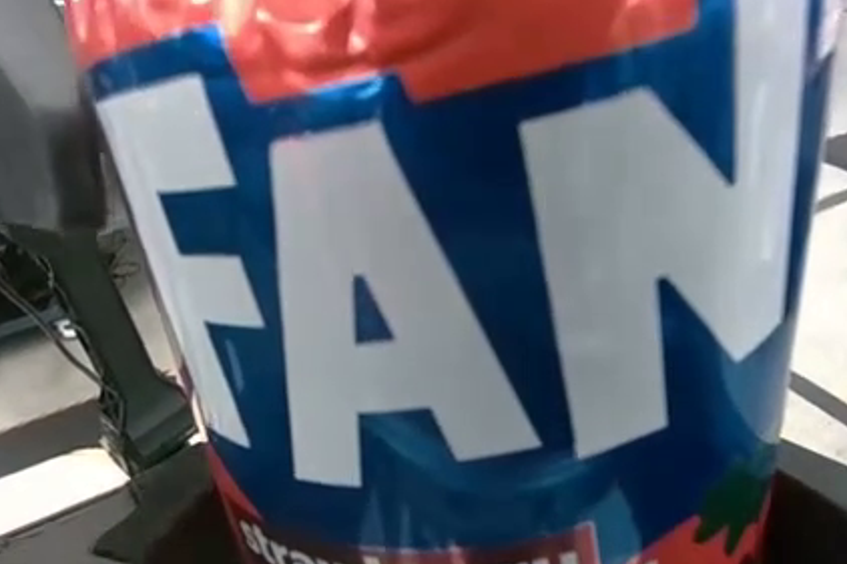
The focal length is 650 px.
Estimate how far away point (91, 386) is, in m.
2.287
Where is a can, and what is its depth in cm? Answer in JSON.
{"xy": [468, 157], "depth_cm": 5.0}
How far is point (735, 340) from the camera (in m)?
0.060
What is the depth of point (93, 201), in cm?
10.1
